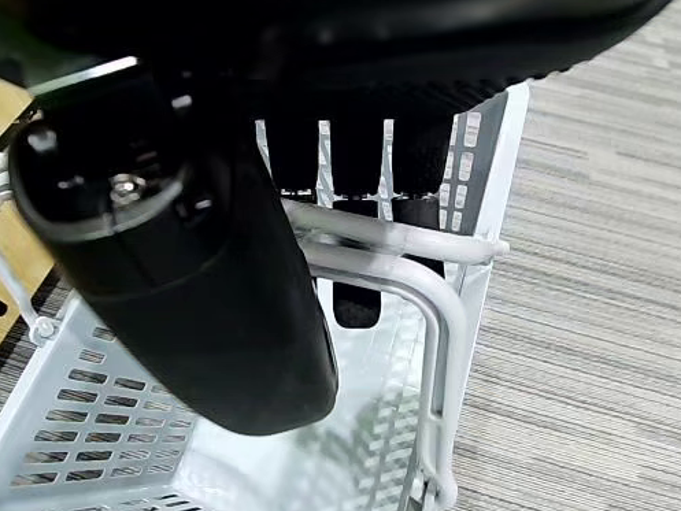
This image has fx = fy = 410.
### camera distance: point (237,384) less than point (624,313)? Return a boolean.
true

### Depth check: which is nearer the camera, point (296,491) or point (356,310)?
point (356,310)

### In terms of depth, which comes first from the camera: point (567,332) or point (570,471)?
point (570,471)

